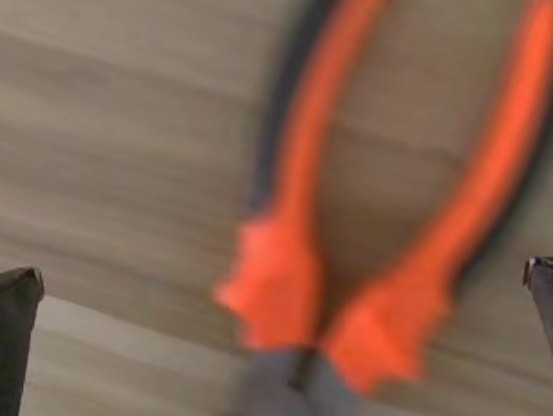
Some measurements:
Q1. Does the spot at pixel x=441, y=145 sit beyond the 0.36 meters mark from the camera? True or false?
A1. False.

